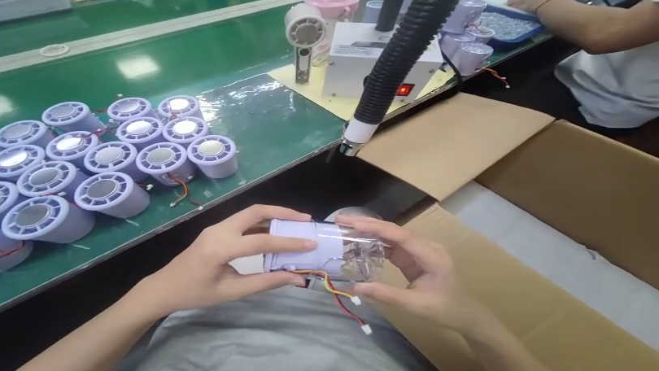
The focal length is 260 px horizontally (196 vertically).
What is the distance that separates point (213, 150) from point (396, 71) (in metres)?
0.216

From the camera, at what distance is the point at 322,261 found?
0.204m

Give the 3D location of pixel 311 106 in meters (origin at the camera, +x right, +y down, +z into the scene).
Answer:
(-0.030, -0.176, 0.418)

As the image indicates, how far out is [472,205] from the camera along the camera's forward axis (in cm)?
73.8

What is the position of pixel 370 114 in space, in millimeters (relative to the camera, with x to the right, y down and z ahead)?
(37, -88, 242)

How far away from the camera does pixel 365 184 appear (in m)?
1.253

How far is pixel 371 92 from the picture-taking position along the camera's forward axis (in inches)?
8.81

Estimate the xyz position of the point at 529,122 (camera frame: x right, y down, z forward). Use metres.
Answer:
(0.349, -0.155, 0.522)

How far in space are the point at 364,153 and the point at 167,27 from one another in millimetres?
675

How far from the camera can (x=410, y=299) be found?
0.223m

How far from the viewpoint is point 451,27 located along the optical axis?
1.596ft

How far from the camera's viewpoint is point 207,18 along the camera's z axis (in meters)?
0.569

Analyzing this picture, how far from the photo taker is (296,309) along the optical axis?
0.418 metres

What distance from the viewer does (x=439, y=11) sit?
0.165m
